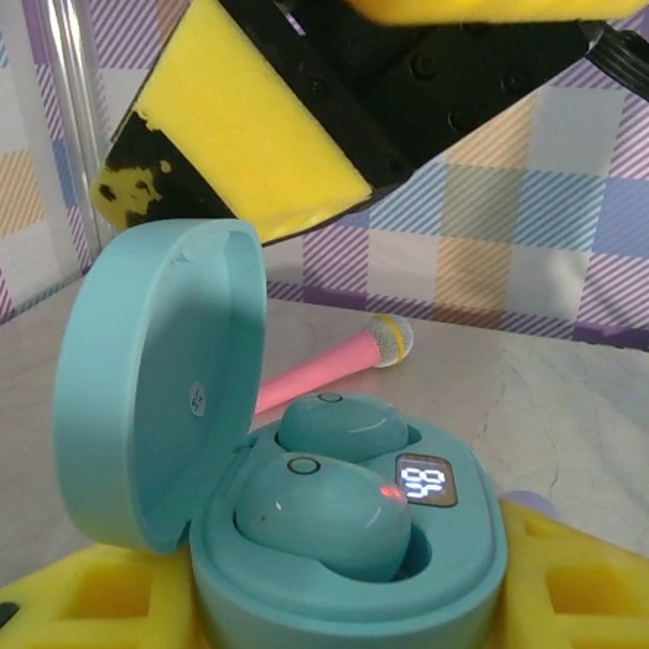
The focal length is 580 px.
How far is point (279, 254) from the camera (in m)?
0.77
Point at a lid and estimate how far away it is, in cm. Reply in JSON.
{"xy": [141, 337], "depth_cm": 5.3}
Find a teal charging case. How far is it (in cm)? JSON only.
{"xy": [327, 594], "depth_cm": 5.6}
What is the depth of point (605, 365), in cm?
58.6
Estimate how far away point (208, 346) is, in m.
0.09
